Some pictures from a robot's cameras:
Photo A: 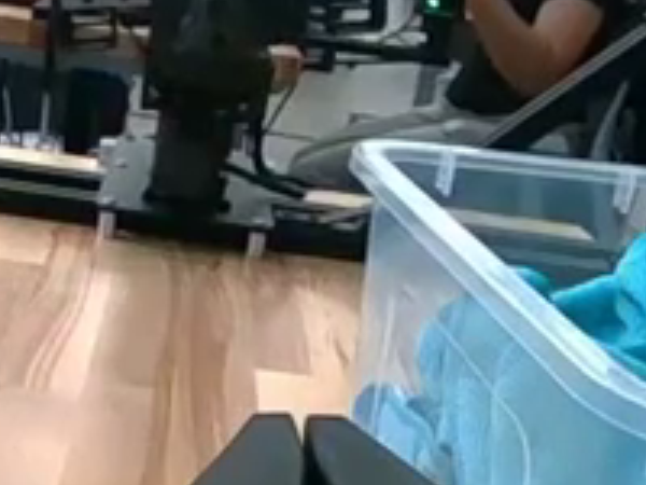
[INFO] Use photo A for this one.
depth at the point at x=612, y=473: 28.6 centimeters
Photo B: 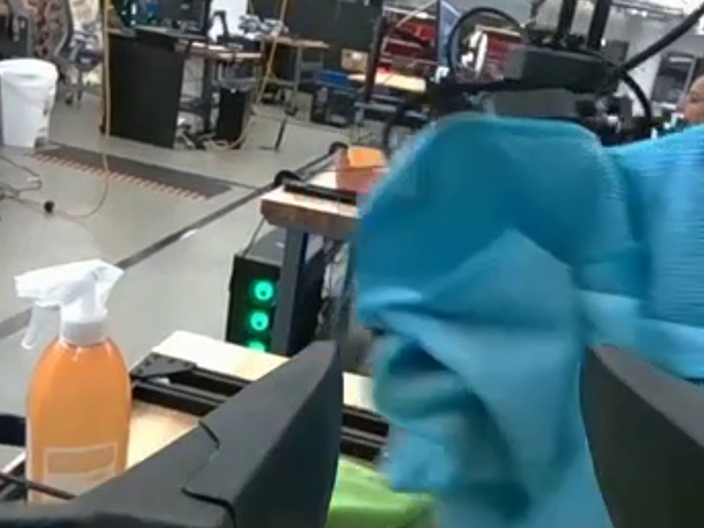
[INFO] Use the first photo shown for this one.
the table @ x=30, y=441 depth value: 46.0 centimeters
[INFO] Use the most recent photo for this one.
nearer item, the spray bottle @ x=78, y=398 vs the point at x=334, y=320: the spray bottle @ x=78, y=398
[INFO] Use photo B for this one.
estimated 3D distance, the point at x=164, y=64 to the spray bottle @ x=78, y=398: 547.4 centimeters
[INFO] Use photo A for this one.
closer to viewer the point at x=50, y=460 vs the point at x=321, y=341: the point at x=50, y=460
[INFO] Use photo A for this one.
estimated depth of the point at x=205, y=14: 54.9 centimeters
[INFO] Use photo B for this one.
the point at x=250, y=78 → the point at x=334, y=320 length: 368.7 centimeters
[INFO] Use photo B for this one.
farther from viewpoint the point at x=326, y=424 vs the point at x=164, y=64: the point at x=164, y=64
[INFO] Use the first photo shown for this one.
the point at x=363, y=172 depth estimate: 44.9 centimeters
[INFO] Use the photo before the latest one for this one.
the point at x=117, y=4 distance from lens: 58.3 centimeters
